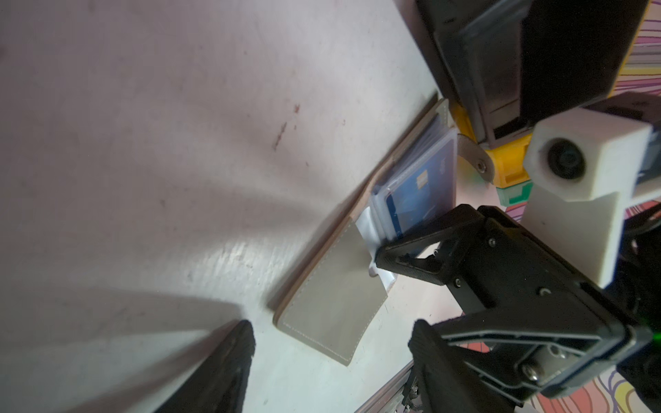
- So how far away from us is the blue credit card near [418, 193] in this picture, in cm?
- approximately 15.2 cm
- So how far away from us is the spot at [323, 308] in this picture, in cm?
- approximately 13.3 cm
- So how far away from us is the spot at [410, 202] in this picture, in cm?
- approximately 15.1 cm
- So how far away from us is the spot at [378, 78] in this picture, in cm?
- approximately 10.3 cm
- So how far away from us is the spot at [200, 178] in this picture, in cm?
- approximately 6.7 cm
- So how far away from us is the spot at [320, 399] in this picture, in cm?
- approximately 17.2 cm
